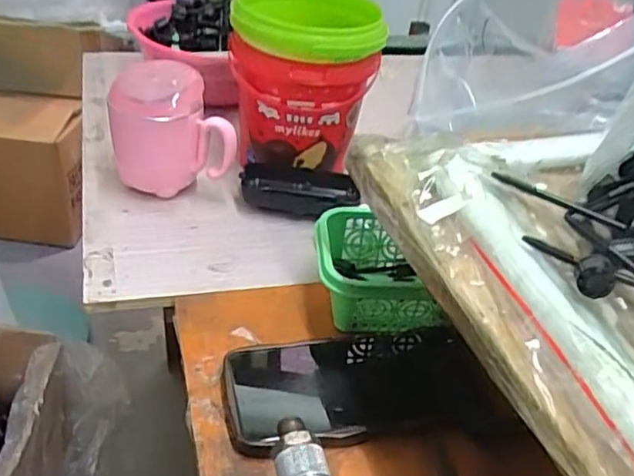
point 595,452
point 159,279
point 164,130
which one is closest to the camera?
point 595,452

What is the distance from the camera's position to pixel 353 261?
0.49 metres

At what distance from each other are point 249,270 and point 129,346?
36.77 inches

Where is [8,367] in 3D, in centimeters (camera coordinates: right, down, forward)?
(-39.9, 16.7, 77.9)

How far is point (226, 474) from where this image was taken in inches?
13.37

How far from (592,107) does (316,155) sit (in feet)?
0.75

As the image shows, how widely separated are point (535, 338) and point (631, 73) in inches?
10.95

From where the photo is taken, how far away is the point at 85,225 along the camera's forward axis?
0.52 meters

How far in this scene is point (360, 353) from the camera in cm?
44.7

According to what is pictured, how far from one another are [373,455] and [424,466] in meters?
0.03

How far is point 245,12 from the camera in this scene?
1.651 ft

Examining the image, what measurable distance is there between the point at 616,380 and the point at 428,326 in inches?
8.64

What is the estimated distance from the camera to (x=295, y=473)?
264 mm

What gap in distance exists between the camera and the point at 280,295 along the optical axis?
474 mm

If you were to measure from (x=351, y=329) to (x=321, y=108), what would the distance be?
203 millimetres

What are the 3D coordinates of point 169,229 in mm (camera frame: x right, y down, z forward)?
(-124, -6, 518)

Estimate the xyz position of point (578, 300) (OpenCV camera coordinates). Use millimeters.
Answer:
(111, 27, 262)

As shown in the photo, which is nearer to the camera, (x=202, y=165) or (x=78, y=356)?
(x=202, y=165)

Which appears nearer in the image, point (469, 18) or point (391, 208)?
point (391, 208)

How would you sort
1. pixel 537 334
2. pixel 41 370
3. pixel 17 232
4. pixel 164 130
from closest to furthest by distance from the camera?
pixel 537 334, pixel 164 130, pixel 41 370, pixel 17 232

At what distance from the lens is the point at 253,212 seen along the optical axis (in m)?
0.56

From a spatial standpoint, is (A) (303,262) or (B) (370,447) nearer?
(B) (370,447)

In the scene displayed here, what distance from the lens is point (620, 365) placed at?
22.6 centimetres
